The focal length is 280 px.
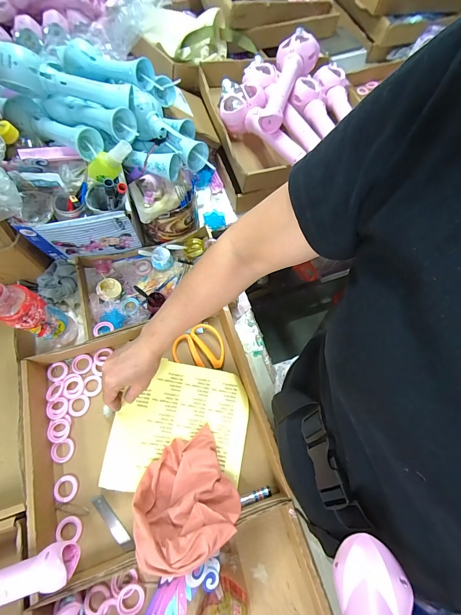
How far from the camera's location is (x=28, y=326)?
447 millimetres

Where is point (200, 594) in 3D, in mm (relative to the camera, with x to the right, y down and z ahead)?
(-44, 427, 422)

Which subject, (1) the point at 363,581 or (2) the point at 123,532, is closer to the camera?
(1) the point at 363,581

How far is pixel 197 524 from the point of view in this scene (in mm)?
400

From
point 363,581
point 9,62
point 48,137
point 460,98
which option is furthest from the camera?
point 48,137

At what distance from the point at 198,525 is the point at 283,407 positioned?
0.211 m

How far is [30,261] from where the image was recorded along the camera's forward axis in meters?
0.526

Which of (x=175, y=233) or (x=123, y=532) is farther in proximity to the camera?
(x=175, y=233)

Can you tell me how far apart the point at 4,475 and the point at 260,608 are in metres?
0.449

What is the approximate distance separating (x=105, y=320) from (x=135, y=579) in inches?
16.28

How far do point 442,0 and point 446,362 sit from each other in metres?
1.480

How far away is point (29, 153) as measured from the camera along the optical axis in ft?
1.562

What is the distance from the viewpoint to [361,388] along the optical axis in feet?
0.627

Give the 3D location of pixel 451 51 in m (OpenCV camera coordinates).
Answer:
(0.110, -0.127, 0.141)

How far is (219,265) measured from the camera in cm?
34.7

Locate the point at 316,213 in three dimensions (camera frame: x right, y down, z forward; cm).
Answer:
(6.9, -7.5, 22.7)

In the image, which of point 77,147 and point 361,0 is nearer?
point 77,147

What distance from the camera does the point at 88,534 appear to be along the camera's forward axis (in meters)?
0.440

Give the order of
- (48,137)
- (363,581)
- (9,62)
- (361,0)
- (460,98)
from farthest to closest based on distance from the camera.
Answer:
(361,0) > (48,137) > (9,62) > (363,581) > (460,98)

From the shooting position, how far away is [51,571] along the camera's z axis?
0.353 meters

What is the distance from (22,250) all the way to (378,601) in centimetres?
63.4

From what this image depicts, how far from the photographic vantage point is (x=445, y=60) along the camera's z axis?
0.469 feet

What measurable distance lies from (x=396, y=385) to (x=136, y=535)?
43.0 cm
